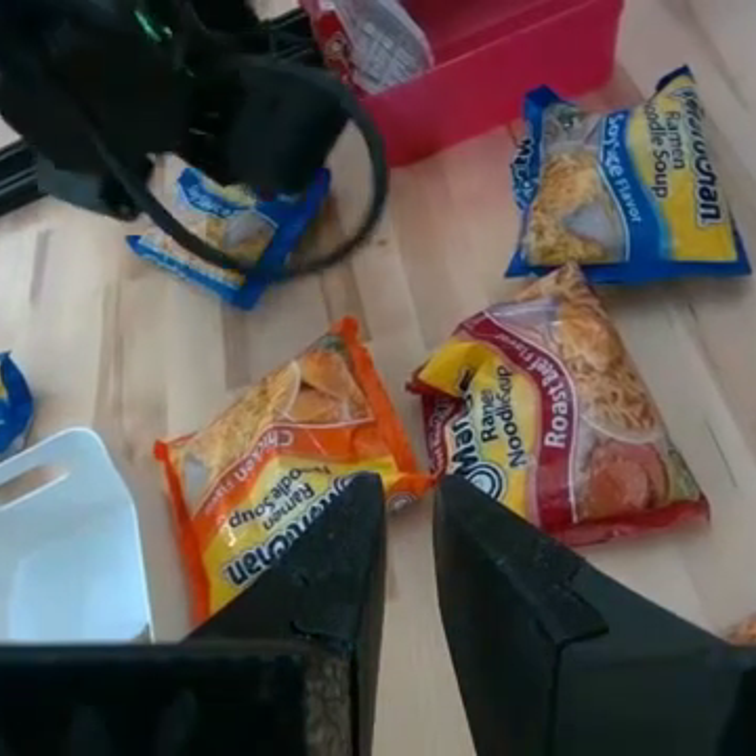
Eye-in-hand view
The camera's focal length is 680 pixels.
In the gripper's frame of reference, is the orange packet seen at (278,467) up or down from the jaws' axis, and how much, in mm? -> down by 103 mm
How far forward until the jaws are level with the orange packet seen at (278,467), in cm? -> 21.6 cm
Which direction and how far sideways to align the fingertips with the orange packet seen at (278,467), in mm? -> left by 46 mm
